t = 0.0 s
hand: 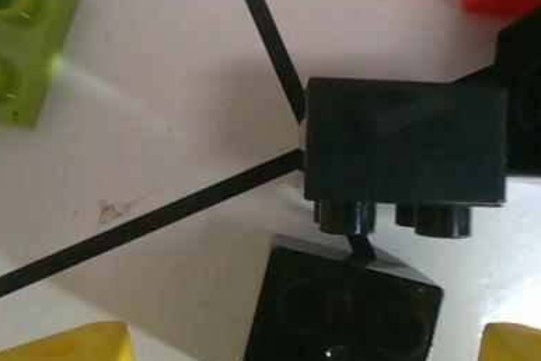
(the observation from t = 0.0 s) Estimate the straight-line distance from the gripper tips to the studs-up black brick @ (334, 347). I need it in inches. From the end effector fingertips to the studs-up black brick @ (334, 347) it is 0.2 in.
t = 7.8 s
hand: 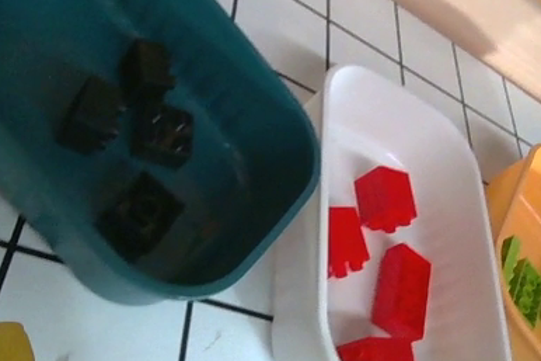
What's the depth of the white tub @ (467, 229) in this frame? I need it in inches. The estimated depth of the white tub @ (467, 229) from the camera is 16.9 in.
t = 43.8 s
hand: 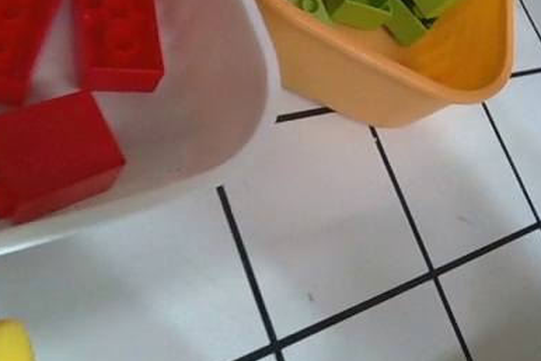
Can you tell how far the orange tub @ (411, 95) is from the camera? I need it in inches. The depth of the orange tub @ (411, 95) is 10.2 in.
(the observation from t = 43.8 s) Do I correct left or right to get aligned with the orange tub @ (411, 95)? To reach the orange tub @ (411, 95), the hand has to go right.
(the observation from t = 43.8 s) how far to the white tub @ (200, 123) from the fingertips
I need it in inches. The distance separating the white tub @ (200, 123) from the fingertips is 6.3 in.
